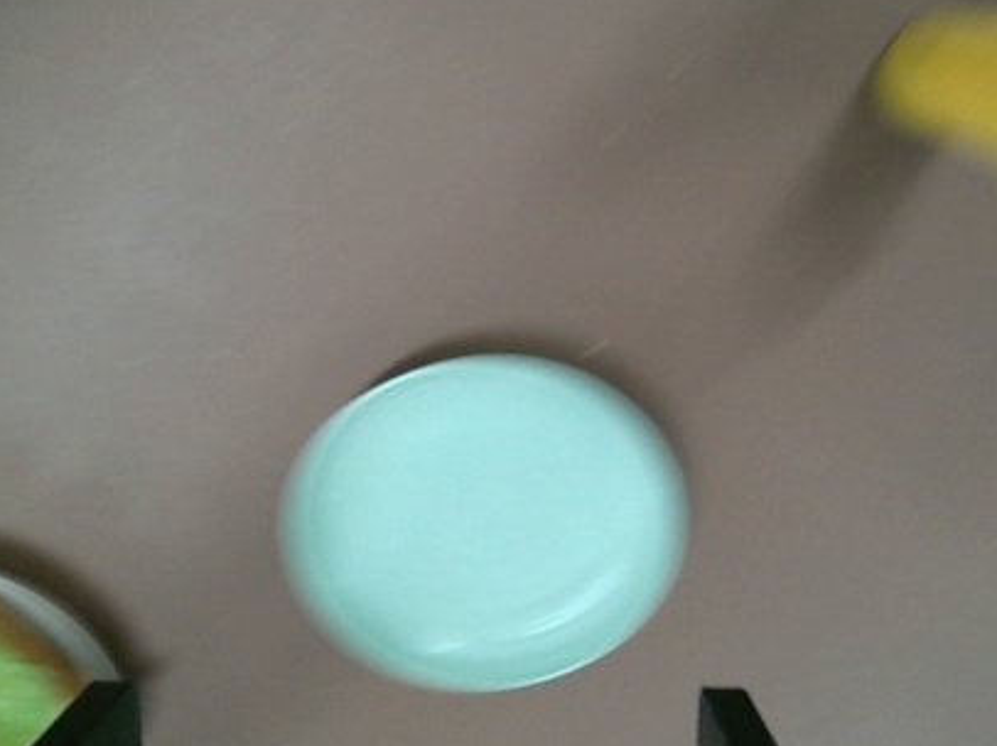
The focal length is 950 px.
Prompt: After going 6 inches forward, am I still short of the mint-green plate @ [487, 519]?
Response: yes

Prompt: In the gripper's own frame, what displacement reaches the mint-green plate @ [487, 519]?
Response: right by 0.4 inches, down by 2.5 inches, forward by 13.4 inches

